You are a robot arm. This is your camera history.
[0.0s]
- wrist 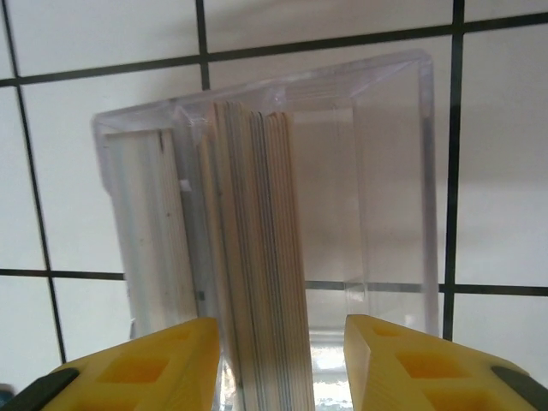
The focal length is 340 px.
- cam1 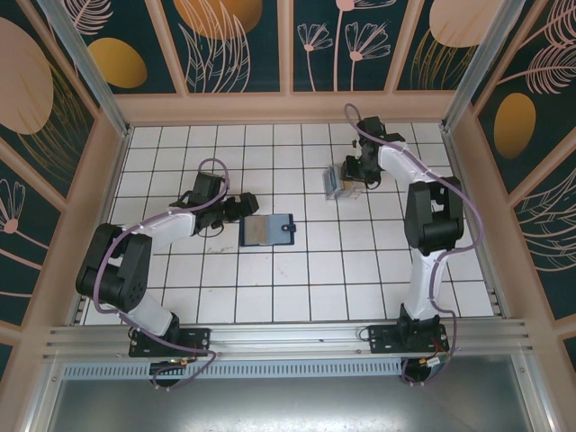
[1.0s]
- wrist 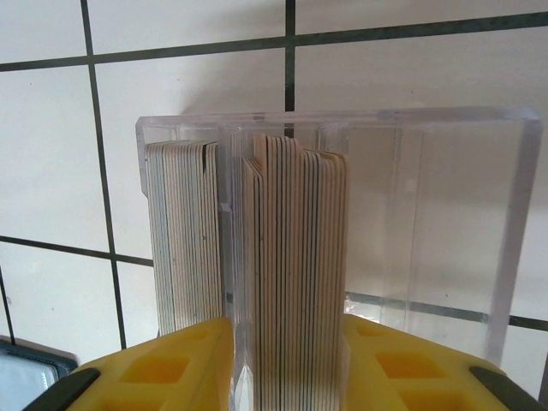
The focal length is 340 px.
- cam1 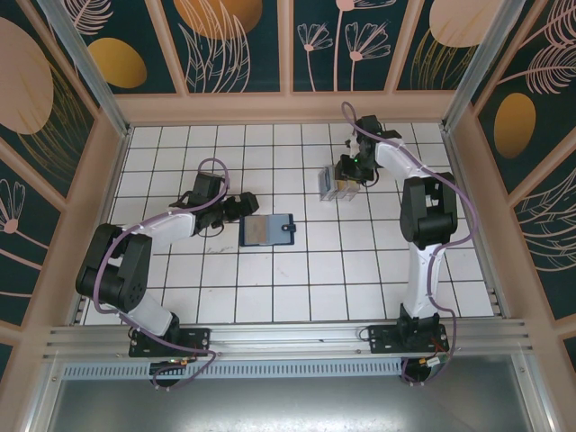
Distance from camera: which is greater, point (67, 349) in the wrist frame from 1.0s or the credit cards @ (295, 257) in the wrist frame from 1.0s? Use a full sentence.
Measured from the camera, the farther of point (67, 349) in the wrist frame from 1.0s and the credit cards @ (295, 257) in the wrist frame from 1.0s is point (67, 349) in the wrist frame from 1.0s.
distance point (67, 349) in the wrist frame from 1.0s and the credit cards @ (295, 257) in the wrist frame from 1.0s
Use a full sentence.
The distance of point (67, 349) in the wrist frame from 1.0s from the credit cards @ (295, 257) in the wrist frame from 1.0s is about 20.7 cm.
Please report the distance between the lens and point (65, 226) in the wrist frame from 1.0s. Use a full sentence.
The image puts point (65, 226) in the wrist frame from 1.0s at a depth of 19.1 cm.
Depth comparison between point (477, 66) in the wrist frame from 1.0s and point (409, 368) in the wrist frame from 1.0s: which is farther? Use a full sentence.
Given point (477, 66) in the wrist frame from 1.0s and point (409, 368) in the wrist frame from 1.0s, the farther one from the lens is point (477, 66) in the wrist frame from 1.0s.
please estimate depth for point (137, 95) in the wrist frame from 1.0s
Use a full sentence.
Looking through the camera, point (137, 95) in the wrist frame from 1.0s is about 15.5 cm away.
